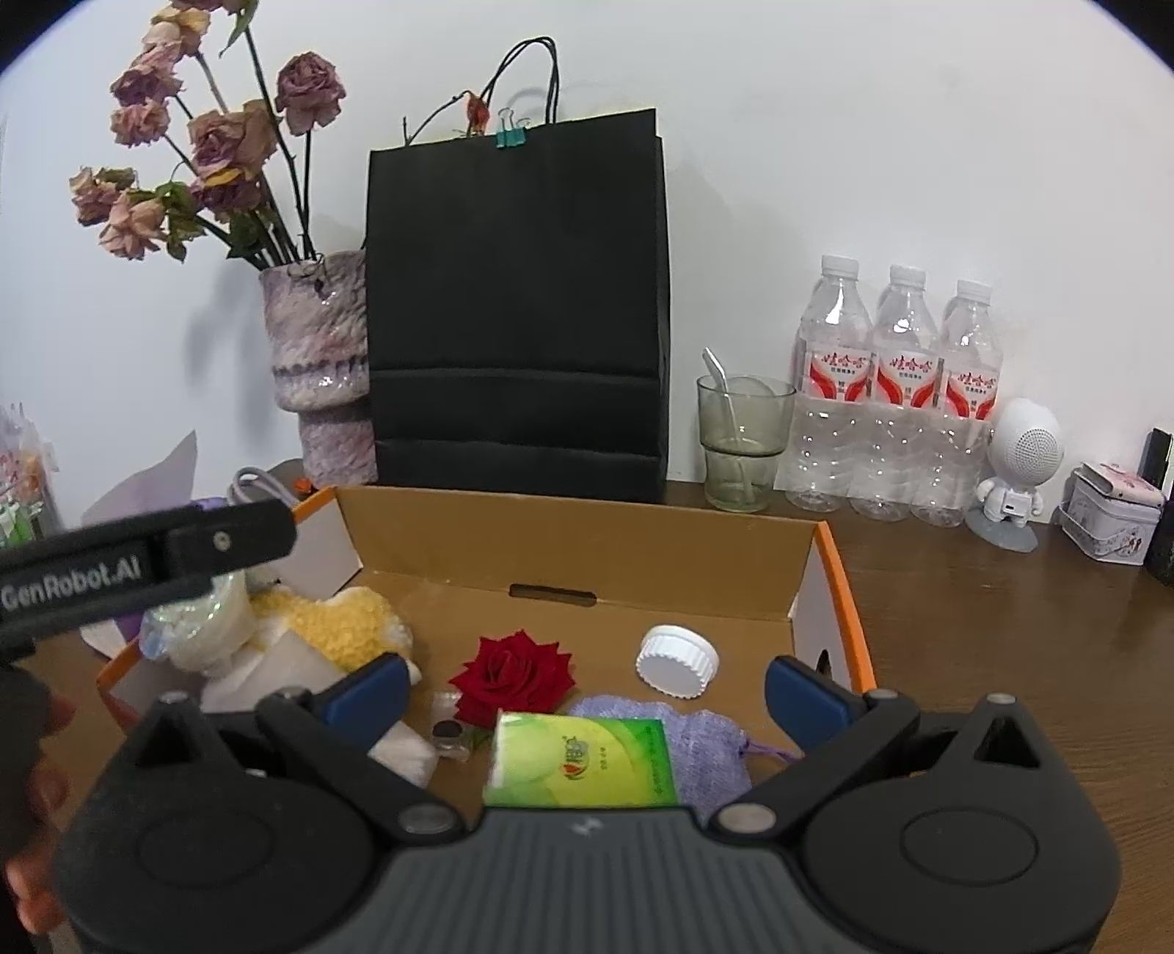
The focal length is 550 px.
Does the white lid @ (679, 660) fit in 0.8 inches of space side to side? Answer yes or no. No
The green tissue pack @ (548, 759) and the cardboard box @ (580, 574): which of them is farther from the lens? The cardboard box
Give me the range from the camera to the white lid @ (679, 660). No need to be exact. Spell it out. Ten inches
